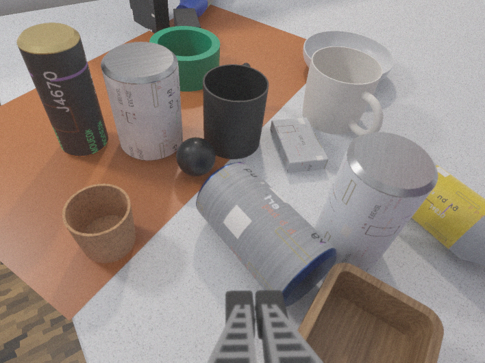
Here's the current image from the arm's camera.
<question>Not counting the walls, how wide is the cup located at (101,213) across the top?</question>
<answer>50 mm.</answer>
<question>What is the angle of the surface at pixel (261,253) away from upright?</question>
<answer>39 deg.</answer>
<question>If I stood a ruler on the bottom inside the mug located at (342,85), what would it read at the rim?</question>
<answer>77 mm.</answer>
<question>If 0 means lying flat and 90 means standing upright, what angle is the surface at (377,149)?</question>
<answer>0 deg.</answer>
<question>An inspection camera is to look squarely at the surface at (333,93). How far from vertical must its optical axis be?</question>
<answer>88 deg.</answer>
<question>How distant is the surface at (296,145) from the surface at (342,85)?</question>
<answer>85 mm.</answer>
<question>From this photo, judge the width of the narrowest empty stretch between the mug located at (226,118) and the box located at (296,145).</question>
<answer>17 mm.</answer>
